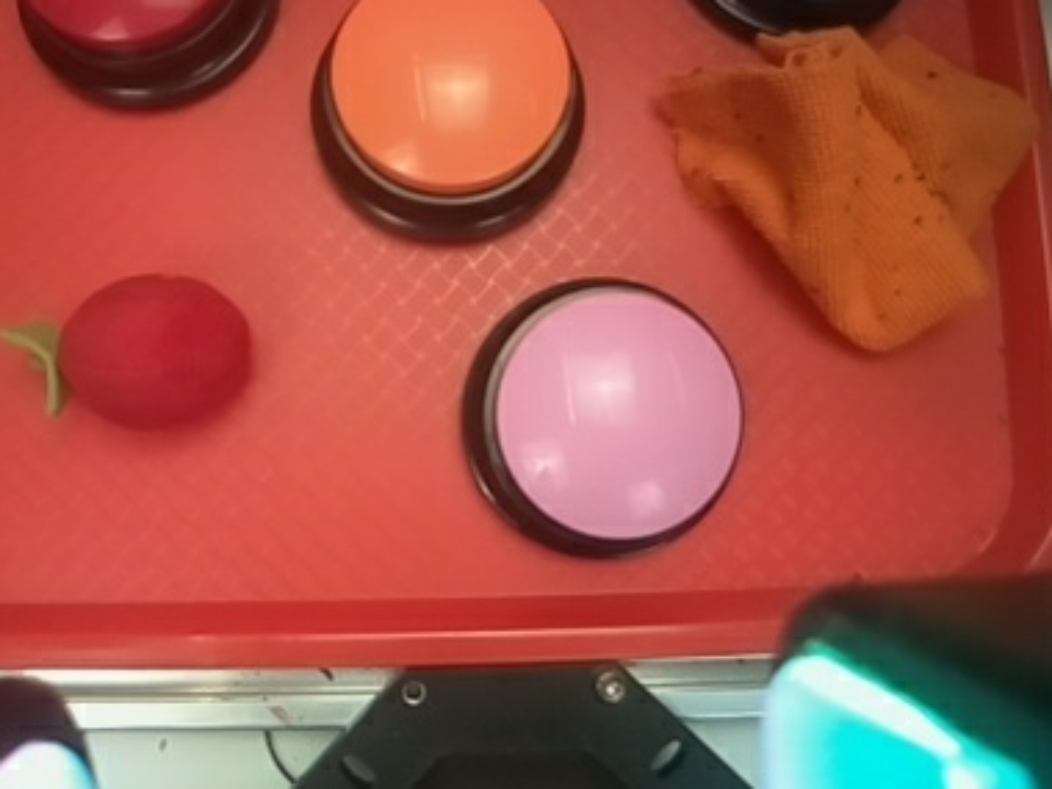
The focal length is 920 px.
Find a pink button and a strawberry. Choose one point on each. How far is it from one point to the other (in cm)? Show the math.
Pink button: pixel (613, 416), depth ≈ 26.8 cm
Strawberry: pixel (150, 352), depth ≈ 25.6 cm
Gap across the image ≈ 13.3 cm
Depth gap = 26.8 − 25.6 = 1.2 cm
Straight-line distance = √(gap across the image² + depth gap²) = √(13.3² + 1.2²) = 13.4 cm
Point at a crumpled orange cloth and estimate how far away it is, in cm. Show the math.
Location: (854, 170)
Edges: (759, 55), (987, 270)
Size in the image = √((987 − 759)² + (270 − 55)²) = 313 px
True size ≈ 9.9 cm
Depth = focal length × true size / size in the image = 920 × 9.9 / 313 = 29.1 cm
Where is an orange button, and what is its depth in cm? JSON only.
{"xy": [449, 89], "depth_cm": 27.0}
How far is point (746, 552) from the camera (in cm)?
29.4
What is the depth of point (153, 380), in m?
0.258
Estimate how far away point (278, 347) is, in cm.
29.7
